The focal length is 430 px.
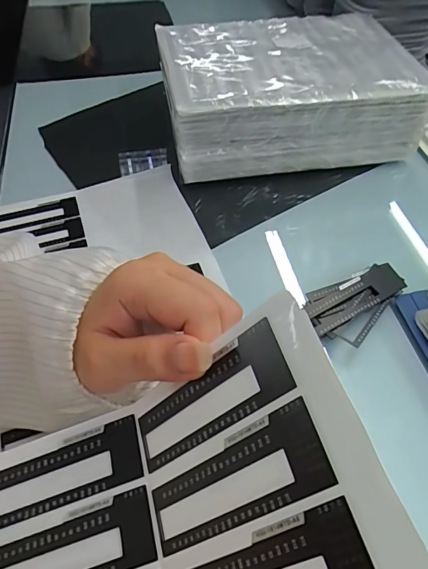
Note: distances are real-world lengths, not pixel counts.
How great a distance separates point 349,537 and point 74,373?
0.464 feet

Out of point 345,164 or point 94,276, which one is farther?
point 345,164

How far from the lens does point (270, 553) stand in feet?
0.475

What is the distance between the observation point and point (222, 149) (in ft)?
1.411

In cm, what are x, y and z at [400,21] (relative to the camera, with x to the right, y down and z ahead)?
(24.3, -34.3, 54.3)

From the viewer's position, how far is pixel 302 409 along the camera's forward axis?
14.9 centimetres

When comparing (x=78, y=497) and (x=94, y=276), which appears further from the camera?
(x=94, y=276)

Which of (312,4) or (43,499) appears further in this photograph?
(312,4)

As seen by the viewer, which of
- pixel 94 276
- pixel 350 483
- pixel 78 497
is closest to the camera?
pixel 350 483

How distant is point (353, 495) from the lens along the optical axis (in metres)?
0.130

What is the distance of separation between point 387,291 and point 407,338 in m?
0.043

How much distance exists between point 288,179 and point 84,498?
0.384 m

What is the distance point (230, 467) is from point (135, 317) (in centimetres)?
8.0

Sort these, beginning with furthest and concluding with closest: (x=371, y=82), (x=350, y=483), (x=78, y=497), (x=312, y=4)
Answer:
(x=312, y=4)
(x=371, y=82)
(x=78, y=497)
(x=350, y=483)

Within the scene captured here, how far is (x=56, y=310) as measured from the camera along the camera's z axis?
21.2 cm

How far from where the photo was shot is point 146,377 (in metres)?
0.188

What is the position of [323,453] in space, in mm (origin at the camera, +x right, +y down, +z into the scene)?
(36, 55, 140)

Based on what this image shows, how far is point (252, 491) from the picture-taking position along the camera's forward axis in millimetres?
154

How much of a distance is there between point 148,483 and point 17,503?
0.215 ft

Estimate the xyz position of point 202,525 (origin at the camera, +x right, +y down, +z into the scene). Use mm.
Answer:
(-4, 93, 166)

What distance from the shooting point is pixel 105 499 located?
19.3 cm

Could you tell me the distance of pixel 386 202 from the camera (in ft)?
1.714

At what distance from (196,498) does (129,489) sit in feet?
0.125
